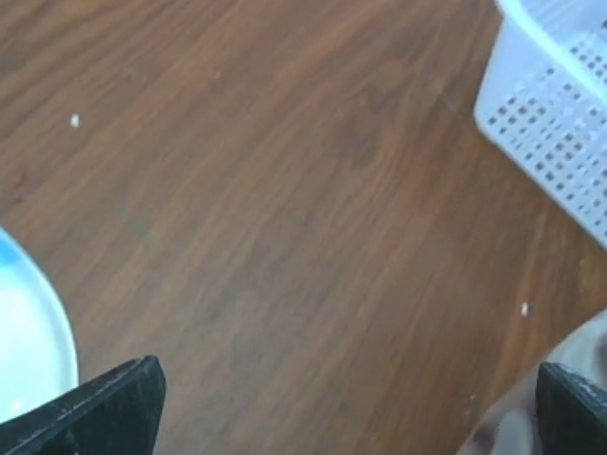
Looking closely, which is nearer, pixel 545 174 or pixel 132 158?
pixel 132 158

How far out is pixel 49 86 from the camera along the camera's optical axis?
14.35 inches

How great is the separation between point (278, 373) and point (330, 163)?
0.452ft

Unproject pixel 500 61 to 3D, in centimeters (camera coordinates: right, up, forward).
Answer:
(12.0, 10.1, 39.3)

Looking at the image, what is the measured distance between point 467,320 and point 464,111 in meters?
0.165

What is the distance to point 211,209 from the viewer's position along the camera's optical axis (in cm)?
35.4

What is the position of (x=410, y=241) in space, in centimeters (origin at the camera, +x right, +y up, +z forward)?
(6.4, -0.9, 38.3)

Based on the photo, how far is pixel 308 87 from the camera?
0.422 m

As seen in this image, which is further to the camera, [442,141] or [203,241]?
[442,141]

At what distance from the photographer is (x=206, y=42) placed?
416mm

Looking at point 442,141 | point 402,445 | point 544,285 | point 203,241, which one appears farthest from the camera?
point 442,141

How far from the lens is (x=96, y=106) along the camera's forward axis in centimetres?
36.7

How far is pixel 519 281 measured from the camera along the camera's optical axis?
39.3 cm

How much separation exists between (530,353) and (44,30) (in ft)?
1.078

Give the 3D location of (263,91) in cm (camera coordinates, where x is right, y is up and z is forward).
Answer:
(-2.3, 8.2, 40.9)

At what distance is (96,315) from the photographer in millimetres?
307

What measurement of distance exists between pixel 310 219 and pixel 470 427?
0.470 ft

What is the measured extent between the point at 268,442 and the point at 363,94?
0.238m

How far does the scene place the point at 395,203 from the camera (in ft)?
1.297

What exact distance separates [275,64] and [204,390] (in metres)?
0.216

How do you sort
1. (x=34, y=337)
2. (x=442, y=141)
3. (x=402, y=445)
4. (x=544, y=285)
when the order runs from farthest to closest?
1. (x=442, y=141)
2. (x=544, y=285)
3. (x=402, y=445)
4. (x=34, y=337)

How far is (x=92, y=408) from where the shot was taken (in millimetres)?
117

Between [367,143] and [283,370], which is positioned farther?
[367,143]
